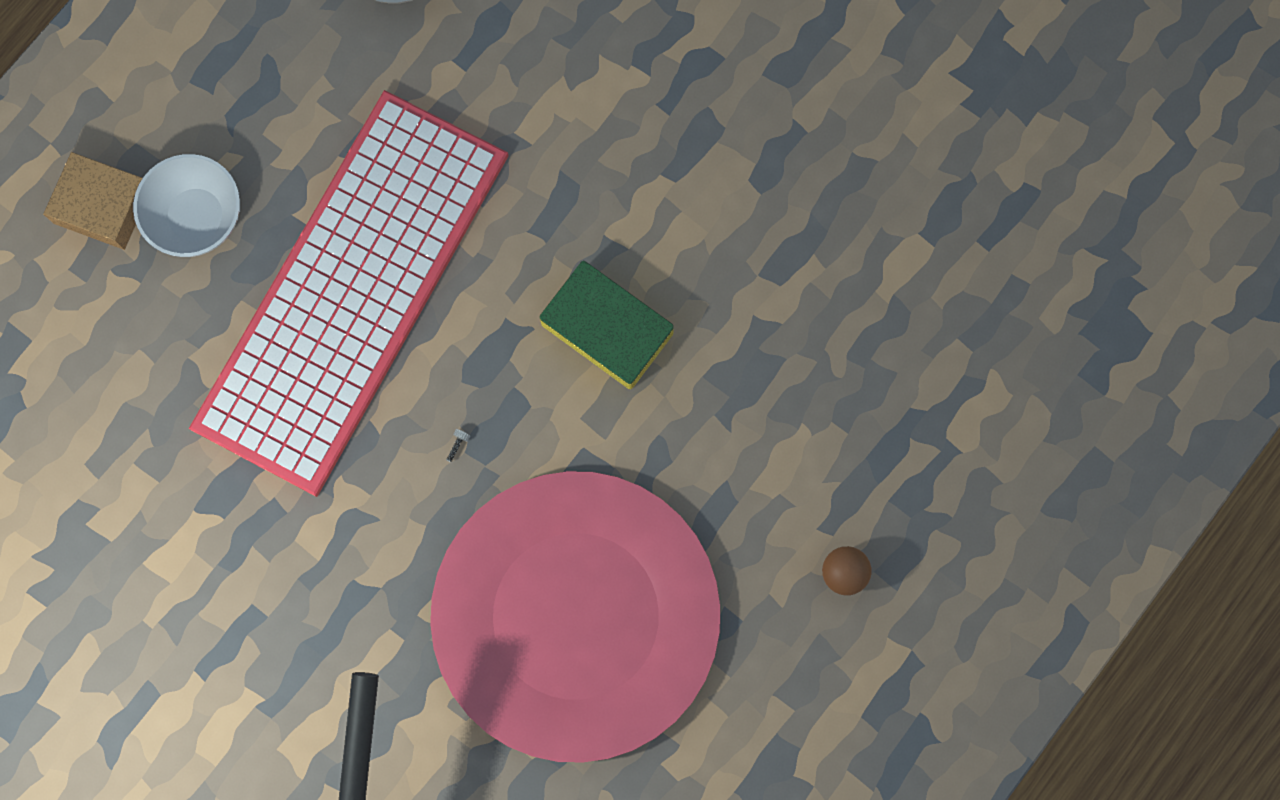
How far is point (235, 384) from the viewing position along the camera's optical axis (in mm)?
1666

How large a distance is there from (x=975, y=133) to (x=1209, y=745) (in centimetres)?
109.0

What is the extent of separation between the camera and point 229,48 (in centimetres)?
174.2

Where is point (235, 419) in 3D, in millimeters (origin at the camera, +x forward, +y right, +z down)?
(1663, -361, 17)

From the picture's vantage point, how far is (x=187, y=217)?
1.708 metres

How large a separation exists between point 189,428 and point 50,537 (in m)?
0.156

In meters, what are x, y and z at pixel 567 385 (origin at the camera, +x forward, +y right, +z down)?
(1.680, -0.065, -0.013)

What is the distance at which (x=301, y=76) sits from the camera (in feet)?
5.696

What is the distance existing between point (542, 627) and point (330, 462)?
9.39 inches

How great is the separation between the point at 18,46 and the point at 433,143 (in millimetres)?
1179

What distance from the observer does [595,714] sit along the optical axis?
1618mm

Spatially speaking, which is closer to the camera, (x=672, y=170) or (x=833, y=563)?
(x=833, y=563)

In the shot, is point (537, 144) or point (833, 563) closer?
point (833, 563)

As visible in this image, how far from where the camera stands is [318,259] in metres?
1.689

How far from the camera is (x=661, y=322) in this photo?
165.9 cm

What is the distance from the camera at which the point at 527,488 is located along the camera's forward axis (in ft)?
5.408

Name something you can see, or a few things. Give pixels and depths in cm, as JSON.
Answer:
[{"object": "ball", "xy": [846, 570], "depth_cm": 160.5}, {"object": "bolt", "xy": [457, 443], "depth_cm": 166.1}]
